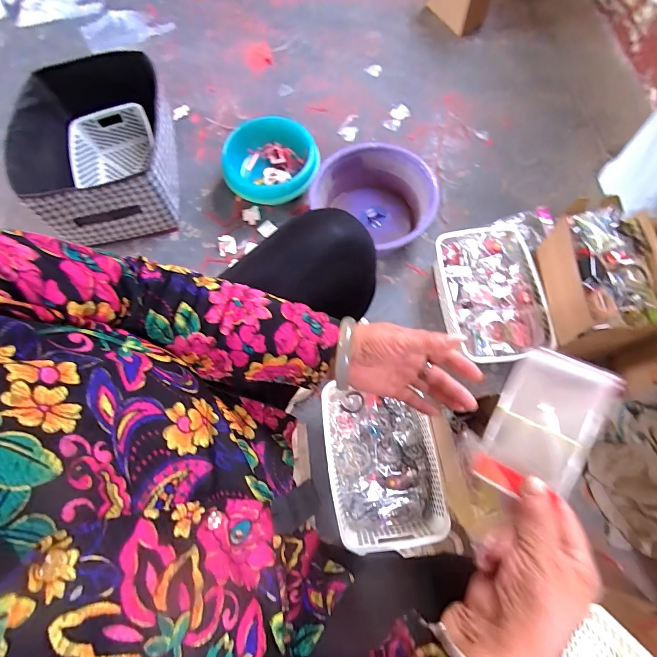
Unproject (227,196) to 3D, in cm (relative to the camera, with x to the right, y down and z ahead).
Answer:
(-27.3, -35.5, 99.6)

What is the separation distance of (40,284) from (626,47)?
154.7cm

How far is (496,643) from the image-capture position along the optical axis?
0.755 feet

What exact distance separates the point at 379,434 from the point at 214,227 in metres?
0.687

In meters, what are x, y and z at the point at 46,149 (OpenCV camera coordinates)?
(-0.774, -0.492, 1.013)

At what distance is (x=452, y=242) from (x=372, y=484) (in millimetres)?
537

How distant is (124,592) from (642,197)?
44.22 inches

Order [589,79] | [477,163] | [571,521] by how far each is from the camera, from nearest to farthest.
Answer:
[571,521], [477,163], [589,79]

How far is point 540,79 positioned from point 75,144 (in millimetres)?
1387

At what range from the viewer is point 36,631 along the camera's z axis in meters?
0.142

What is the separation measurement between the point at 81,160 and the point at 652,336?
1450mm

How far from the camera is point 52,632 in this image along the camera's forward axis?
0.474ft

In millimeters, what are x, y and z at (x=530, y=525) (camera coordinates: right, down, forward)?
(143, 139, 260)

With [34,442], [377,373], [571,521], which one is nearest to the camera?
[34,442]

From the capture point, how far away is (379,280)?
916 millimetres

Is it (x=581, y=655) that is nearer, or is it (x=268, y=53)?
(x=581, y=655)

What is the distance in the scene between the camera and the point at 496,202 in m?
0.959

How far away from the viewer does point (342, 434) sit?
738 mm

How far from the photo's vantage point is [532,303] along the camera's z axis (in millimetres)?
764

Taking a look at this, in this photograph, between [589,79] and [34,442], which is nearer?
[34,442]

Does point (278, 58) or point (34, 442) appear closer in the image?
point (34, 442)

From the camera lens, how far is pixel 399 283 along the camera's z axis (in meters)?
0.913

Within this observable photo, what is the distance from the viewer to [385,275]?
2.982 ft
